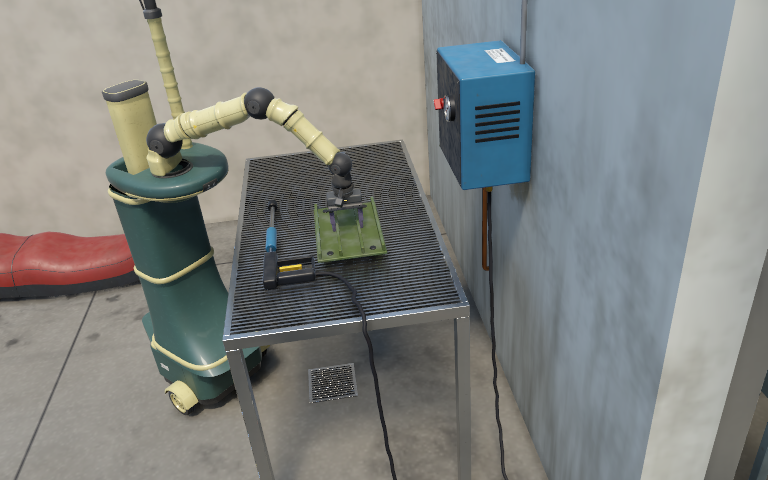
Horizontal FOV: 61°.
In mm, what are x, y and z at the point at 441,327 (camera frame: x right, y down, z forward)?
(267, 406, 3020)

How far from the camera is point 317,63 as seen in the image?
361.2cm

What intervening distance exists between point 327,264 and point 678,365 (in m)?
1.113

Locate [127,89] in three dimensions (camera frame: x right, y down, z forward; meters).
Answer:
(-0.848, -0.497, 2.154)

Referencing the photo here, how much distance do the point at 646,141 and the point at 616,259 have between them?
12.41 inches

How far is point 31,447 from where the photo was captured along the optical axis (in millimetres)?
2586

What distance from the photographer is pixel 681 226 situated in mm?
1176

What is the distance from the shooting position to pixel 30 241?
352.6 centimetres

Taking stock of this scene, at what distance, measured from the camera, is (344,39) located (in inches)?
140.30

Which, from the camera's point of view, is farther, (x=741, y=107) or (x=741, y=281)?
(x=741, y=281)

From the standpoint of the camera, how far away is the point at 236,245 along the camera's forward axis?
87.87 inches

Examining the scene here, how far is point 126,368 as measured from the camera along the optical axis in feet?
9.661

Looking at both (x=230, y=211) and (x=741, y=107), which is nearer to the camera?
(x=741, y=107)

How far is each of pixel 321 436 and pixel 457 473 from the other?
0.545 m

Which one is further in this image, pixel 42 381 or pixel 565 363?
pixel 42 381

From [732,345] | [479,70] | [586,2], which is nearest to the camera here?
[732,345]

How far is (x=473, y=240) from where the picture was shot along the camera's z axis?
3.001m

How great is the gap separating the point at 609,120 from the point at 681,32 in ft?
1.087

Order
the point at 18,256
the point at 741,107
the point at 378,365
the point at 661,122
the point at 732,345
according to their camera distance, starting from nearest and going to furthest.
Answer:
the point at 741,107
the point at 661,122
the point at 732,345
the point at 378,365
the point at 18,256

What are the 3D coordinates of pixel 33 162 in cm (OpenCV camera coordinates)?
(-198.7, -43.9, 369.4)

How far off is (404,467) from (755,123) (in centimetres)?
174.0

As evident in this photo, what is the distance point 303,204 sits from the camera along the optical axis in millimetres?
2459

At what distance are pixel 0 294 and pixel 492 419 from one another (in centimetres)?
263.3
